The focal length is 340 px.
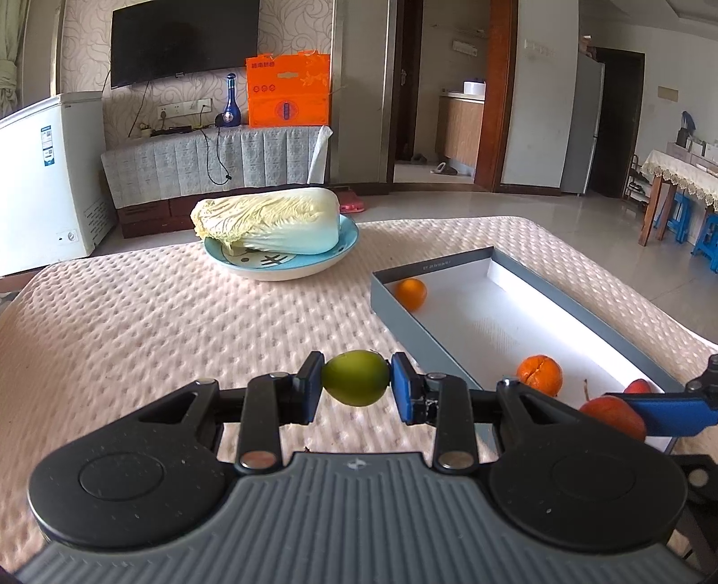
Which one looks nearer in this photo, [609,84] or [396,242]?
[396,242]

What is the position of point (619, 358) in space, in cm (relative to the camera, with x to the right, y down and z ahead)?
(25.2, 7.4, 24.5)

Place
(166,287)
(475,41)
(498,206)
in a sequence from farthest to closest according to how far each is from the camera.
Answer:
(475,41), (498,206), (166,287)

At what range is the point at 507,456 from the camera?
56 millimetres

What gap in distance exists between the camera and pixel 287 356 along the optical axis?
0.925ft

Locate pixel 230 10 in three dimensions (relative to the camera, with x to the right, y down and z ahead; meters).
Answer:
(-0.715, -1.519, 1.315)

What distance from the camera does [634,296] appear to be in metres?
0.377

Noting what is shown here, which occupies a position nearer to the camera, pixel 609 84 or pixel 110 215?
pixel 110 215

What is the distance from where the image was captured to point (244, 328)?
12.15 inches

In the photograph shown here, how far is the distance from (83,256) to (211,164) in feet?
2.712

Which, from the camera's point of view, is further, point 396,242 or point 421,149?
point 421,149

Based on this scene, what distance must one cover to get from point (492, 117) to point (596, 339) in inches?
101.43

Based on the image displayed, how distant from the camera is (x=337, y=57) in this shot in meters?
1.693

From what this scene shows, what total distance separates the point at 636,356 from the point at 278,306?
0.365 meters

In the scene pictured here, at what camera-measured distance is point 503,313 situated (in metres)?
0.342

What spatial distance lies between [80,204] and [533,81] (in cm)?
314.9

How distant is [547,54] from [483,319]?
287.4 cm

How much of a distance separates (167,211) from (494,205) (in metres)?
2.154

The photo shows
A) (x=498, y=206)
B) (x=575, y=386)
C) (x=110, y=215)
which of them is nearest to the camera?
(x=575, y=386)

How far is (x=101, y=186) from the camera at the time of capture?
1414 millimetres

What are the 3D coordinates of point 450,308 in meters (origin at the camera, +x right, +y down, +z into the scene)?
(0.098, 0.028, 0.344)

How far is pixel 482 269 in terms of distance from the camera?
1.292 ft

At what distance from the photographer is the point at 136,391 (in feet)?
0.738
